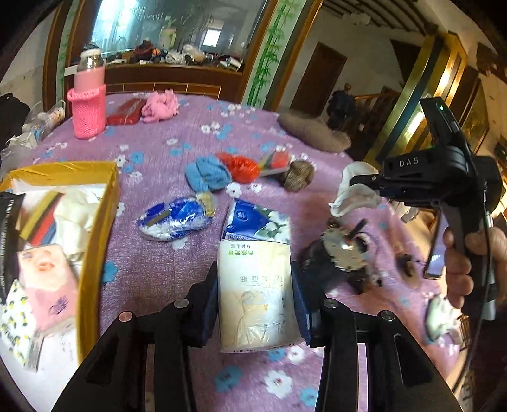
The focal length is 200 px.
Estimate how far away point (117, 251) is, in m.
0.157
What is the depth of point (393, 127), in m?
1.636
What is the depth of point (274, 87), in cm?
111.3
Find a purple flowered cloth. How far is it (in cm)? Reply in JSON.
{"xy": [177, 257], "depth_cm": 18.0}
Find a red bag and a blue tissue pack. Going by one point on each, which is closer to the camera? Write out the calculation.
Red bag: at (242, 166), depth ≈ 26.5 cm
Blue tissue pack: at (257, 222), depth ≈ 21.3 cm
Compare the depths: 21.3 < 26.5
Closer: blue tissue pack
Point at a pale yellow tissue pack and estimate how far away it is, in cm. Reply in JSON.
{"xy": [257, 295], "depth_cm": 9.7}
